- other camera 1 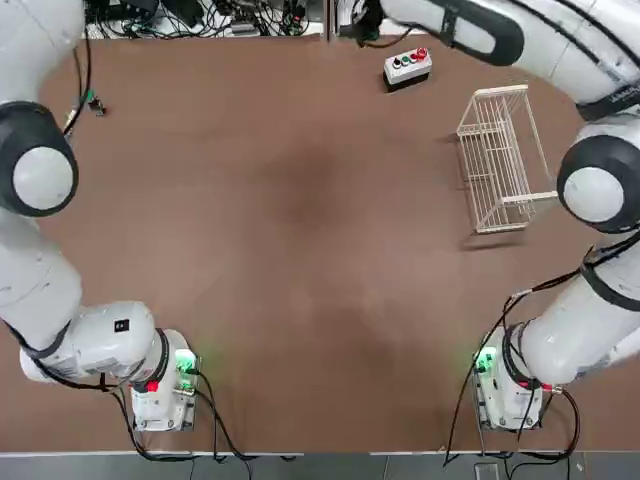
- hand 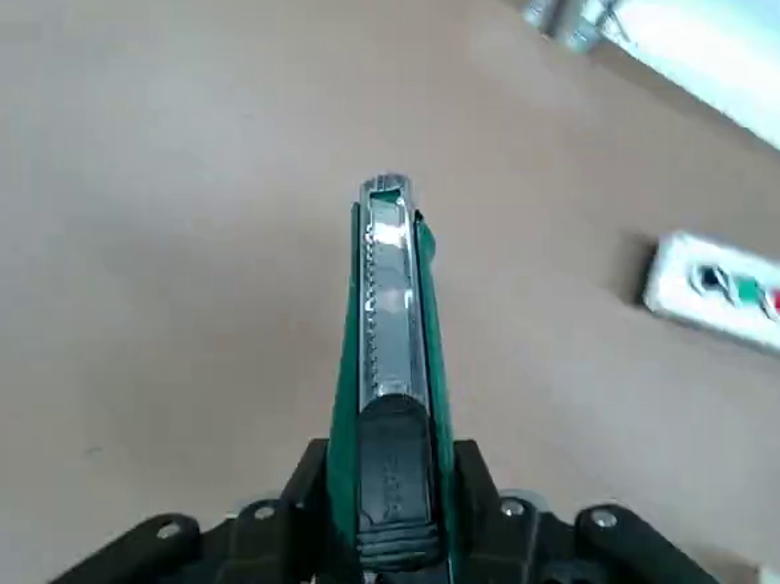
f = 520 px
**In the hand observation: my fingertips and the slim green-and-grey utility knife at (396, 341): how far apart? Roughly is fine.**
~35 mm

